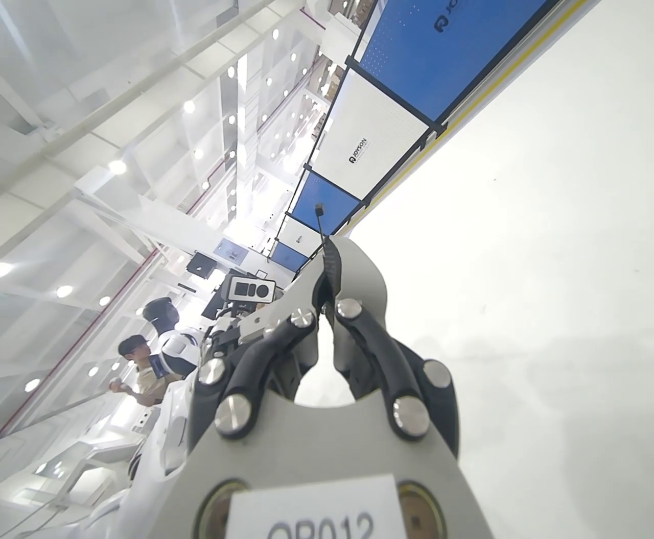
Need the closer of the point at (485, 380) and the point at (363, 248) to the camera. The point at (485, 380)
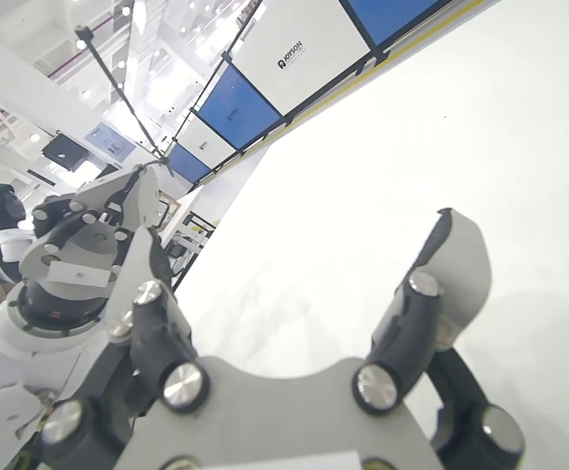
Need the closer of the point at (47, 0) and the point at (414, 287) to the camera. The point at (414, 287)
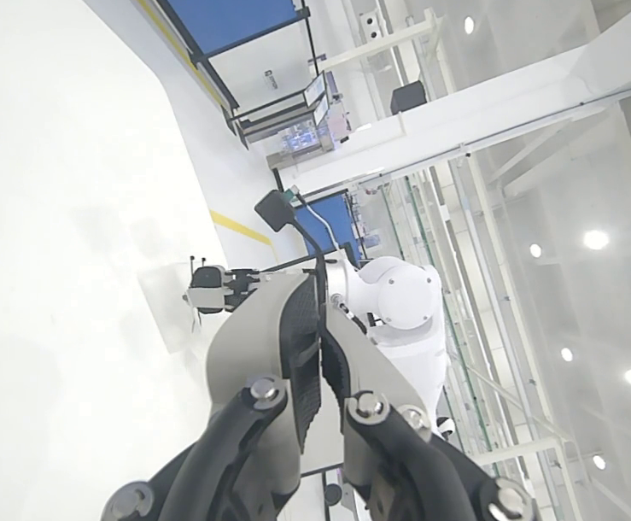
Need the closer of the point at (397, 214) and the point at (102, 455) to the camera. The point at (102, 455)
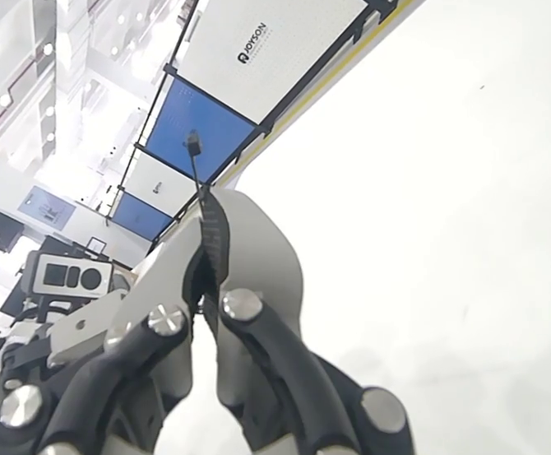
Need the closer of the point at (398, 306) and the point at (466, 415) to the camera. The point at (466, 415)
